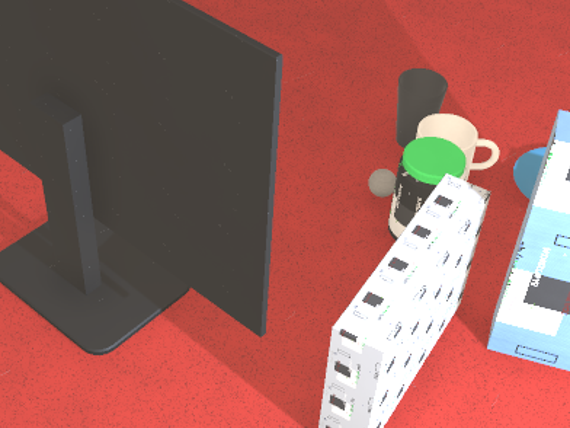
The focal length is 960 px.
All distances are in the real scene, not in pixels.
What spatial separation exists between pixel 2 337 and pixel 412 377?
0.489m

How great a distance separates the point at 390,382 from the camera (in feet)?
3.303

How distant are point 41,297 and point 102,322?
0.087m

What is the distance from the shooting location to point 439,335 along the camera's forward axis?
1.177 meters

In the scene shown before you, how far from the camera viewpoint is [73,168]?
1045 mm

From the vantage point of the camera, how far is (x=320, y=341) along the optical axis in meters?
1.166

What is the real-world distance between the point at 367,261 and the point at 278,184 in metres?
0.186

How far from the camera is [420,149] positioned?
122.3 cm

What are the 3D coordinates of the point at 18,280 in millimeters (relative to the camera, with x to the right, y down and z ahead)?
(-333, 82, 1197)

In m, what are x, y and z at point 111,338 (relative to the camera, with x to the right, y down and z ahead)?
(-0.206, 0.148, 1.140)

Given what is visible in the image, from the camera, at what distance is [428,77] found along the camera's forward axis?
1.406 metres

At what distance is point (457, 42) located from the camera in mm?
1646

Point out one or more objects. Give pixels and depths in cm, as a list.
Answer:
- monitor (103, 107): 97.5 cm
- cup (415, 105): 136.6 cm

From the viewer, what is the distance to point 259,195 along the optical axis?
87.3cm
